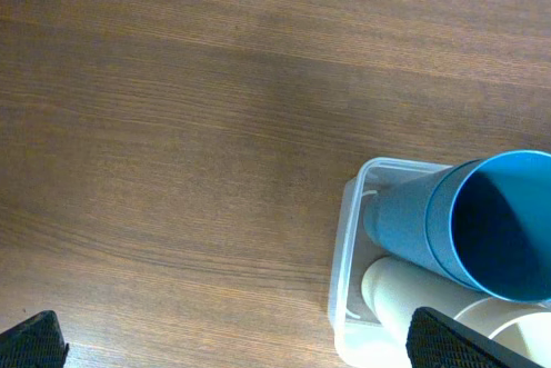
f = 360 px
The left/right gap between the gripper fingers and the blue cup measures 203 millimetres right.
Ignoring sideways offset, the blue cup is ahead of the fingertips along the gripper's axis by 186 millimetres.
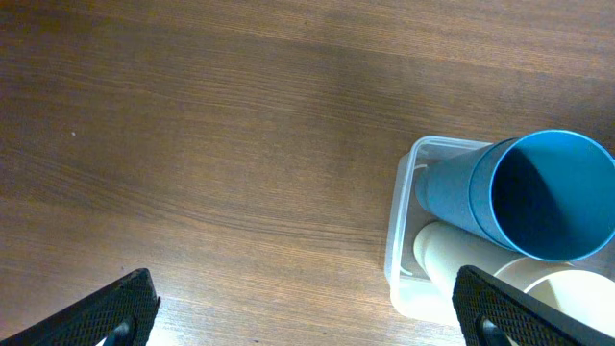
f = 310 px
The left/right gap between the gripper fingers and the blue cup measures 204 millimetres right.
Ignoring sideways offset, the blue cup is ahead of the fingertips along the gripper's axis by 184 millimetres.
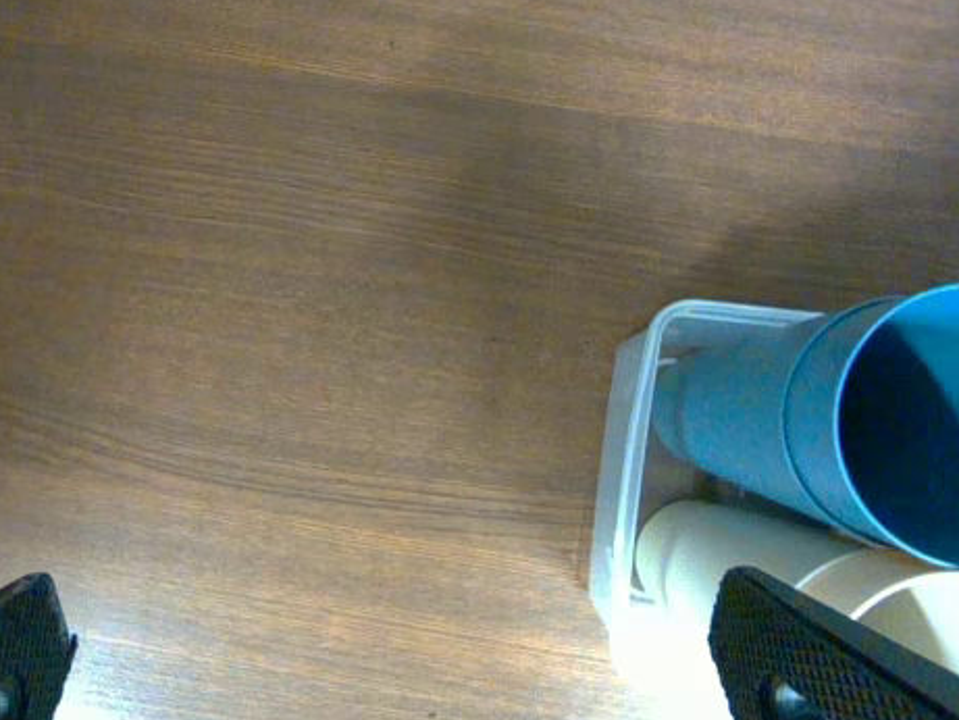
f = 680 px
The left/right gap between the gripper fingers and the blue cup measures 213 millimetres right.
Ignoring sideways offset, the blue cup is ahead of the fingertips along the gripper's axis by 188 millimetres.
